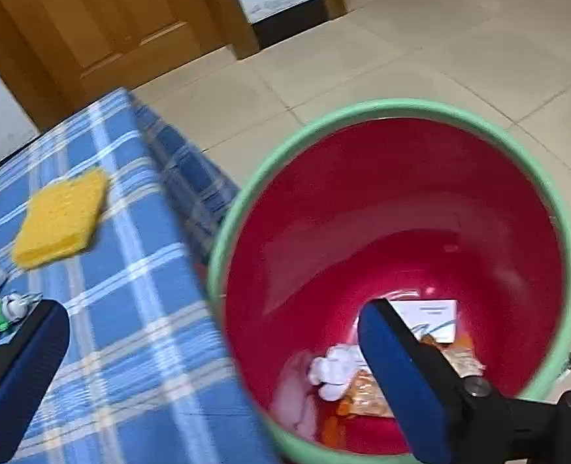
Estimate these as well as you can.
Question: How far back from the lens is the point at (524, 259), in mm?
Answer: 259 mm

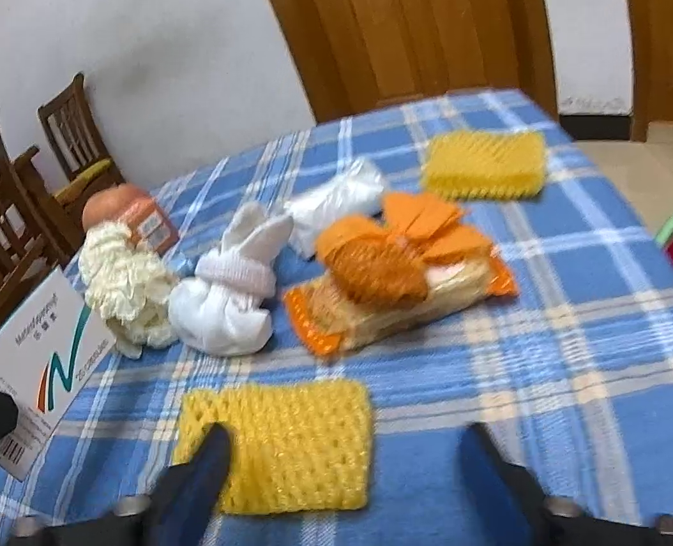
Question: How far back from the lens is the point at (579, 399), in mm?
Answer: 119 mm

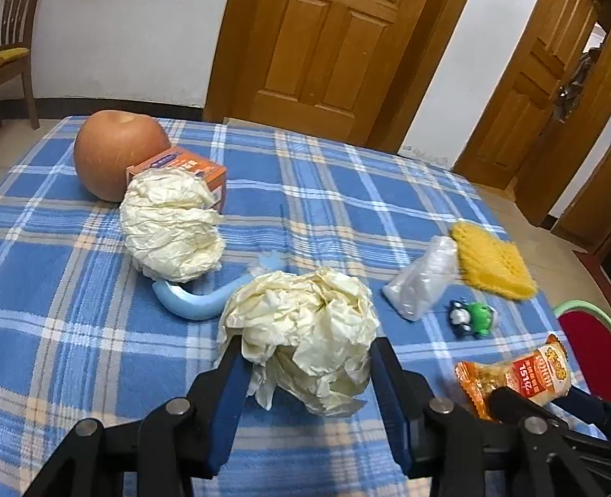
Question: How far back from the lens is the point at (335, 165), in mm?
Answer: 333 mm

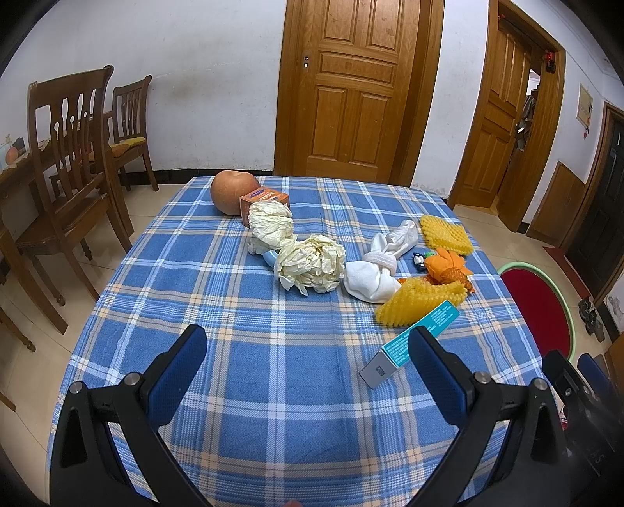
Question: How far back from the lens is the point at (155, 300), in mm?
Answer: 213 mm

